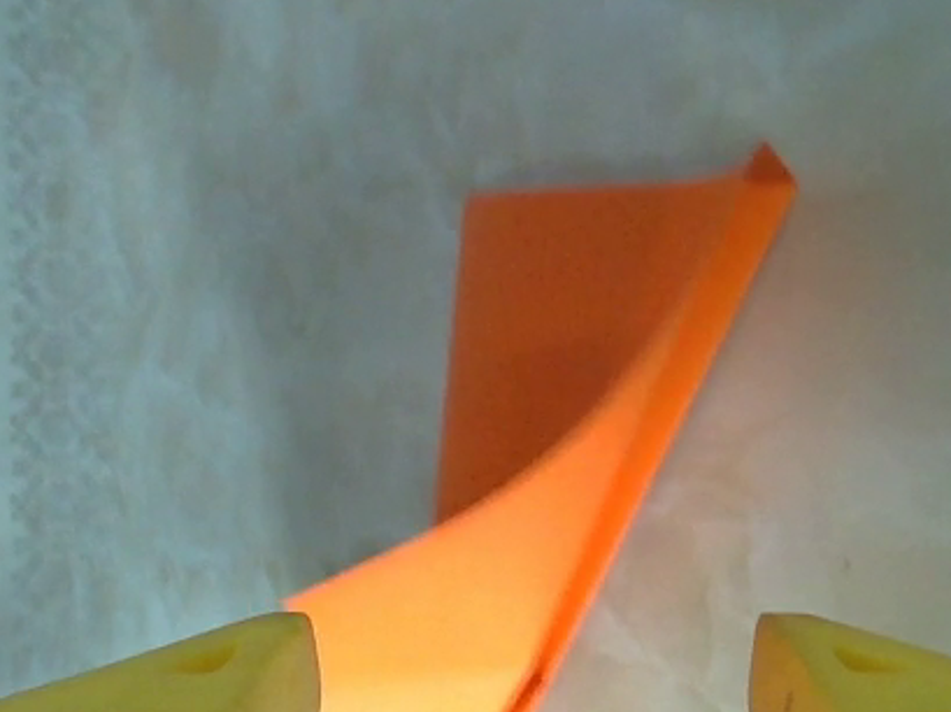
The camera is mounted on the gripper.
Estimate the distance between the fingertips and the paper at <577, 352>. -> about 89mm
